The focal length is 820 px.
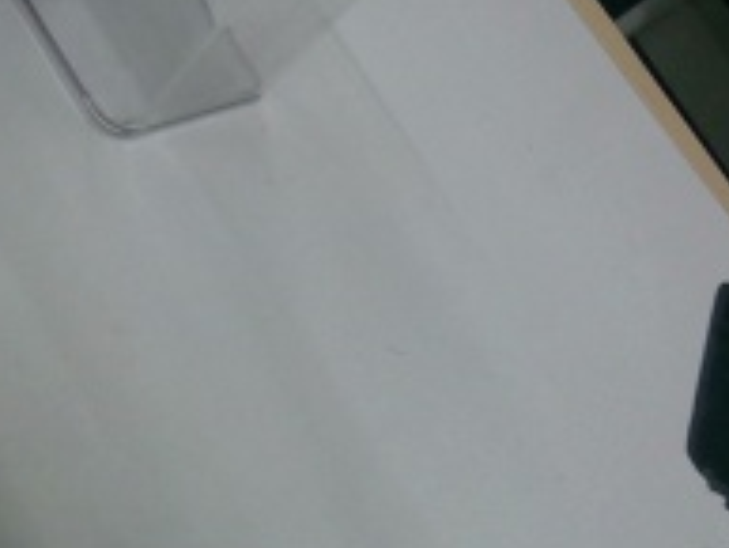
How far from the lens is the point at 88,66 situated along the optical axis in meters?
0.180

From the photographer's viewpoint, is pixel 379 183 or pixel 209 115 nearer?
pixel 209 115

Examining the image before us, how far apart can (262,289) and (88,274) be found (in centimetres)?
4.5

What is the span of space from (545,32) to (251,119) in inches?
7.68

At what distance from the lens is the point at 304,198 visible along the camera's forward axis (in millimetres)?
221

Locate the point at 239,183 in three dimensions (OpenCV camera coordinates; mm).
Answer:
(-32, -23, 208)

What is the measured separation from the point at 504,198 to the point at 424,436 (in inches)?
4.15

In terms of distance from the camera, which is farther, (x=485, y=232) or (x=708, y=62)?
(x=708, y=62)

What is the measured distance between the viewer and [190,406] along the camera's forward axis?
169mm

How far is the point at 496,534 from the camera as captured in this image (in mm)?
213

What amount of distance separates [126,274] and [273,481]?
5.4cm

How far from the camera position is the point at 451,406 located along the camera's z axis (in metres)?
0.223

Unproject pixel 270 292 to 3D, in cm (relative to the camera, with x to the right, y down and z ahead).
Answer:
(-2.3, 0.5, 19.8)

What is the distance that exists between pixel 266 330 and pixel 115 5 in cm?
8.0

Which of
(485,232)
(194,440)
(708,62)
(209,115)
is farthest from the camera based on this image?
(708,62)

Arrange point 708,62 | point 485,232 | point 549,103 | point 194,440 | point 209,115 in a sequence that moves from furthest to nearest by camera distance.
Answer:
point 708,62 > point 549,103 > point 485,232 > point 209,115 > point 194,440

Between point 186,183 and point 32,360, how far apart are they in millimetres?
64

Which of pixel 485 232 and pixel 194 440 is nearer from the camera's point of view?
pixel 194 440

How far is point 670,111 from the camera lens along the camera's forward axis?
475 millimetres

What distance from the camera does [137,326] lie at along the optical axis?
0.168 metres

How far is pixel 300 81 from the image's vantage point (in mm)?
244

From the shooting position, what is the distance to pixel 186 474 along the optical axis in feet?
0.529

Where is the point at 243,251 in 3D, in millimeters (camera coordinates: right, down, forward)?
(-30, -5, 198)
